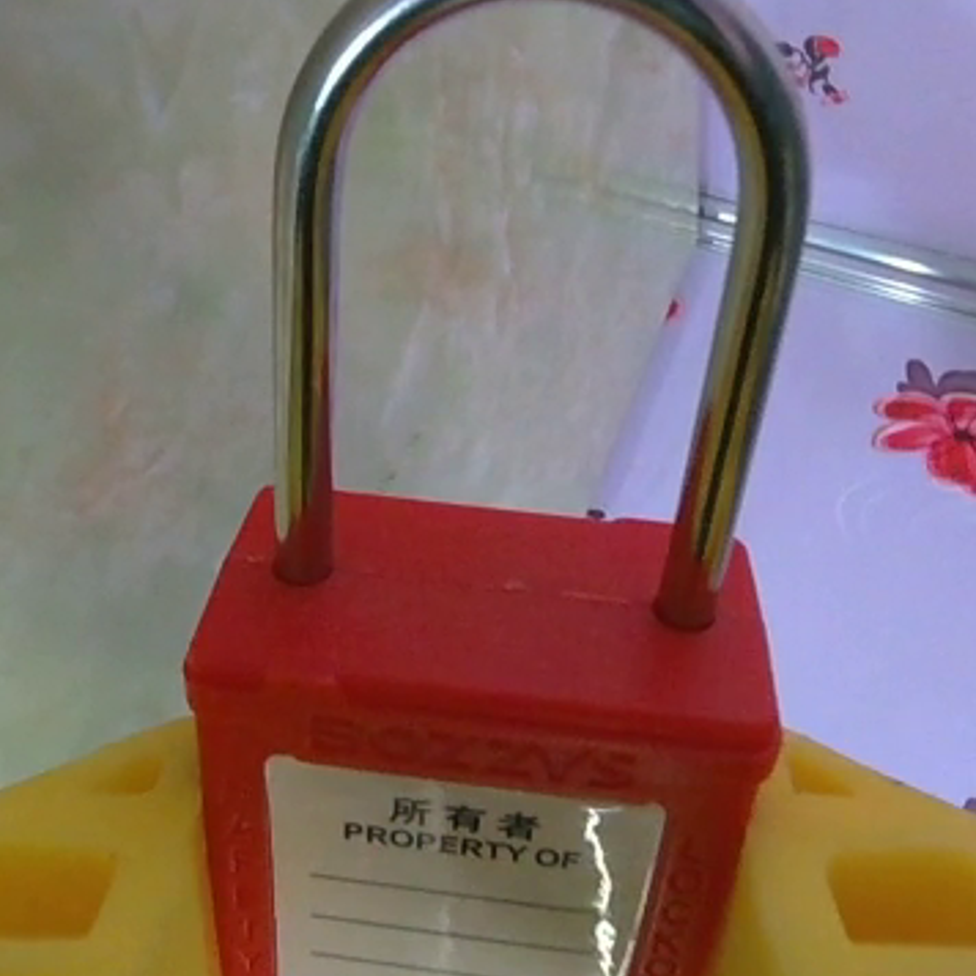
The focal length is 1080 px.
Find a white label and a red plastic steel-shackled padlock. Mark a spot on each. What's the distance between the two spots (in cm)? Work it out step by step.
White label: pixel (445, 906), depth ≈ 7.9 cm
Red plastic steel-shackled padlock: pixel (483, 774), depth ≈ 7.3 cm
Difference across the image ≈ 1.2 cm
Depth difference = 7.9 - 7.3 = 0.6 cm
Distance = √(difference across the image² + depth difference²) = √(1.2² + 0.6²) = 1.3 cm
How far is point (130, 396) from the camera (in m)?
0.216
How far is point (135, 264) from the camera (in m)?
0.204
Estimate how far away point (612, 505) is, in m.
0.772
